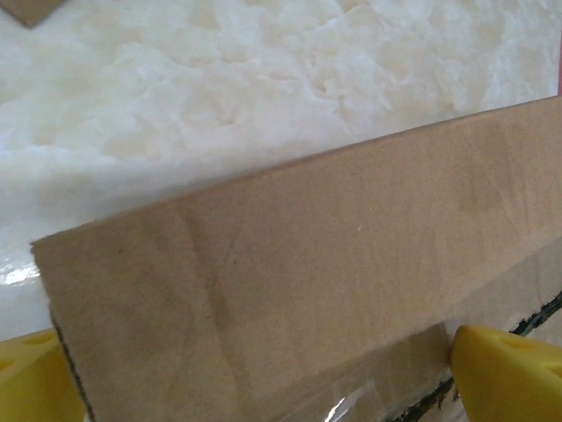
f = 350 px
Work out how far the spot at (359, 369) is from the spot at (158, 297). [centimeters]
4.8 cm
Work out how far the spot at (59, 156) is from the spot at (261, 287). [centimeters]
18.0 cm
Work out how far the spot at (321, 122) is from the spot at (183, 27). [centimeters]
12.0 cm
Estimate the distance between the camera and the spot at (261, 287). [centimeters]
7.0 cm
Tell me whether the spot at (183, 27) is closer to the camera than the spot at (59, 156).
no
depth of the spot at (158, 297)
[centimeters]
6.3 cm
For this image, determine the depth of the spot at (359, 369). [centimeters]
7.9 cm
